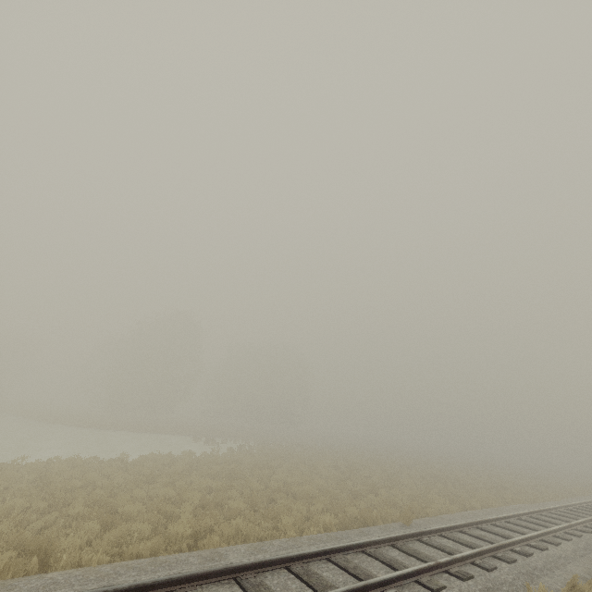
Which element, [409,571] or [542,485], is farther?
[542,485]

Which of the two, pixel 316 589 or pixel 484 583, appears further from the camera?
pixel 484 583

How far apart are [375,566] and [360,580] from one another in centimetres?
99

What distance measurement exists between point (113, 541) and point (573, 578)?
11246mm

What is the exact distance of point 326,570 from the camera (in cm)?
664

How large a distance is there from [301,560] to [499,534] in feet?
27.0

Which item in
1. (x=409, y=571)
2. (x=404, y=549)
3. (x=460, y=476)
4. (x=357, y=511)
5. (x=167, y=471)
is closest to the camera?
(x=409, y=571)

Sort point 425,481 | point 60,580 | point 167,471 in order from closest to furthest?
point 60,580 < point 167,471 < point 425,481

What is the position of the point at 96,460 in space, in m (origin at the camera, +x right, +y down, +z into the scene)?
(-10.82, 8.91, 16.06)

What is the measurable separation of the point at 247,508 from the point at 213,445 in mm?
21675

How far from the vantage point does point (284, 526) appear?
955 cm

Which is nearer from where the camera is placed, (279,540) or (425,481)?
(279,540)

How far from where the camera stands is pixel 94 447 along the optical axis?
2442 cm

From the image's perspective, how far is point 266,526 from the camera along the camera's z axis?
9.91m

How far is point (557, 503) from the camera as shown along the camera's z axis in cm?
1816

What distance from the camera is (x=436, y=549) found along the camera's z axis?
27.9 feet

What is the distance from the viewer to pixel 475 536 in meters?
9.86

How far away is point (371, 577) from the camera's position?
6422mm
